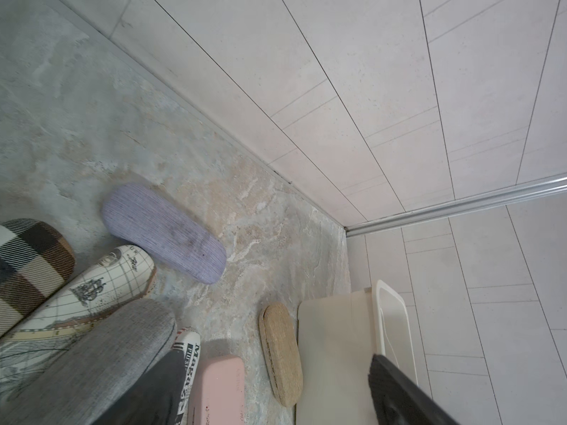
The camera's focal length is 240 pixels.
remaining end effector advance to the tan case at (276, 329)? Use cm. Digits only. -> 20.7
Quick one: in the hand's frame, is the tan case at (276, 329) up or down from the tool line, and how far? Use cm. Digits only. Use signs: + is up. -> -23.0
